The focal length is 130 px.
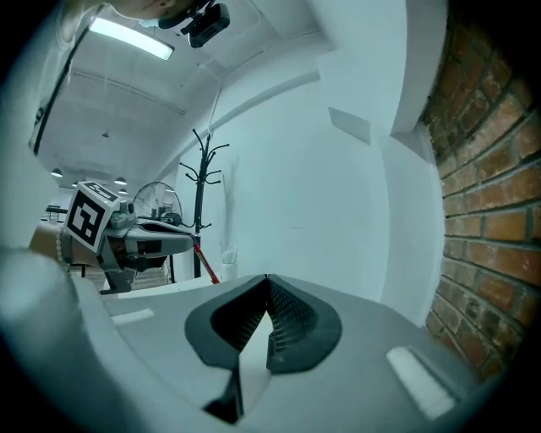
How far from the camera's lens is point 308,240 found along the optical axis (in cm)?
59.6

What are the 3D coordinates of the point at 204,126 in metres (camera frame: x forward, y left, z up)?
(1.357, 0.823, 1.109)

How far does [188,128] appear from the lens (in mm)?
1824

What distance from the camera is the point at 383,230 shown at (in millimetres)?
398

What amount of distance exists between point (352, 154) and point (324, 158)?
0.445 ft

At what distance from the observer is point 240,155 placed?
3.081ft

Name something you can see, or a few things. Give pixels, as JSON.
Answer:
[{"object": "pen", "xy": [205, 265]}]

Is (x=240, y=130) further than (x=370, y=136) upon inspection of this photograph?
Yes

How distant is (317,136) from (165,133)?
428.0 cm

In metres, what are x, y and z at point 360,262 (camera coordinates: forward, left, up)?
(0.450, -0.382, -0.208)

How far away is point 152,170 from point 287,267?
5133 mm

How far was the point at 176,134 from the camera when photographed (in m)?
2.292

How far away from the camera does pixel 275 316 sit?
8.8cm

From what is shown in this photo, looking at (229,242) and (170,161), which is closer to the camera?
(229,242)

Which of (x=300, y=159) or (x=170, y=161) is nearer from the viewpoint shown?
(x=300, y=159)

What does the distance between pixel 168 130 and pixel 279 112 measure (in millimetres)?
3761

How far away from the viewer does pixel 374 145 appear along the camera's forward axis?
434 millimetres

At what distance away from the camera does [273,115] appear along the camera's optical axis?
0.795 m
